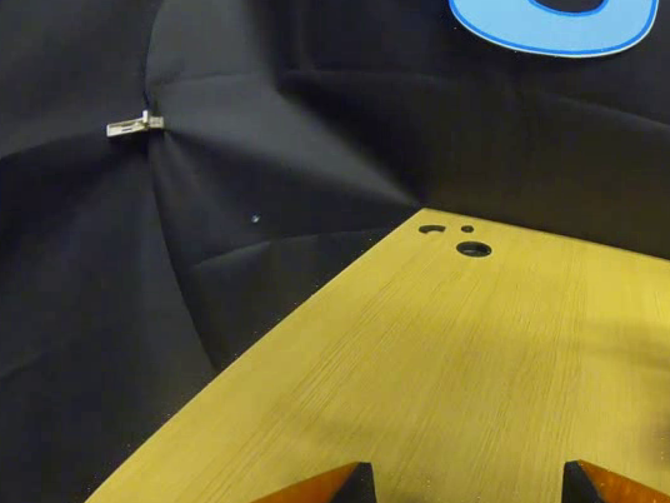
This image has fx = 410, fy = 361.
Q1. Could you check if the surface at (x=294, y=16) is closer to the camera than 30 centimeters? Reply YES or NO.
A1. NO

Q2. What's the range from the camera to the surface at (x=233, y=451)? In cm, please. Digits only.
A2. 29.5

Q3. Estimate depth: the wooden desktop at (x=461, y=419). In cm, please. Digits only.
A3. 30.3

Q4. Judge whether the surface at (x=634, y=98) lies more than 100 centimeters away from the camera. Reply YES or NO.
A4. NO

Q5. What is the depth value of the surface at (x=446, y=447)? In cm, please. Digits only.
A5. 27.7

Q6. Tell me how far it is between the surface at (x=446, y=447) and the wooden desktop at (x=461, y=419). In cm, please. Digits only.
A6. 3.6

Q7. What depth would a depth sensor at the camera report for the surface at (x=359, y=489)? In cm, please. Digits only.
A7. 13.0

